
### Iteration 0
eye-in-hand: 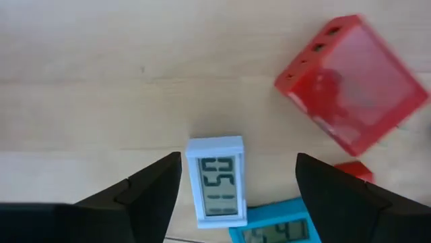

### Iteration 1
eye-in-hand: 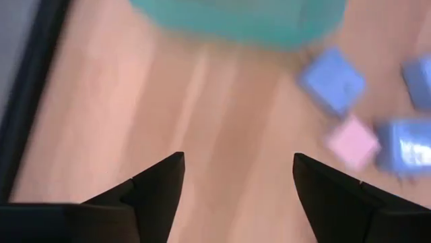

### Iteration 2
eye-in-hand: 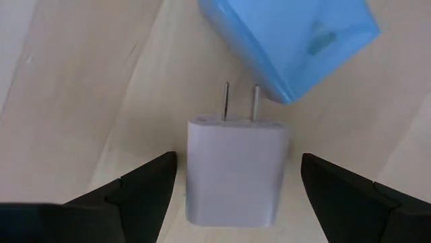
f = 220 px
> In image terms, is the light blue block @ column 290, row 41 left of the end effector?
no
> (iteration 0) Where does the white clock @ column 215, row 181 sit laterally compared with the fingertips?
1.1 centimetres to the left
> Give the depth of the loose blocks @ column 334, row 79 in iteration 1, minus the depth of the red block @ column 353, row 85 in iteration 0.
11.7 centimetres
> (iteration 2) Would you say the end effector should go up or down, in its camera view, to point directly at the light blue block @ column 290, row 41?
up
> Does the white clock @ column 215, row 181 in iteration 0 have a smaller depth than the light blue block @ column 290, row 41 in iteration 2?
no
